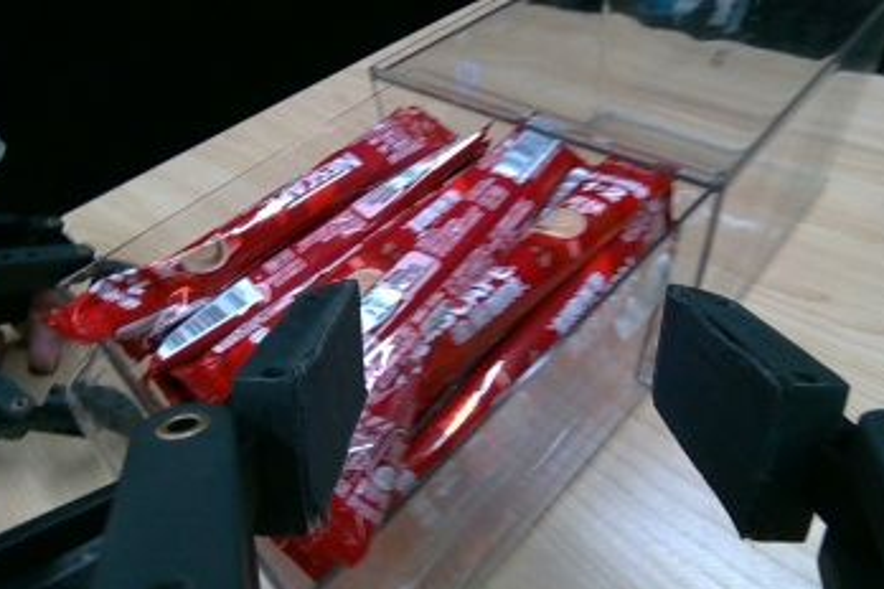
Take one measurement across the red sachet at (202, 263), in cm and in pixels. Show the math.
True size ≈ 14.5 cm
Edges: (72, 339), (442, 127)
Size in the image = √((442 − 72)² + (339 − 127)²) = 426 px
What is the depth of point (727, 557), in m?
0.19
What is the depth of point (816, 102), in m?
0.20
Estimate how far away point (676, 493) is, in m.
0.21
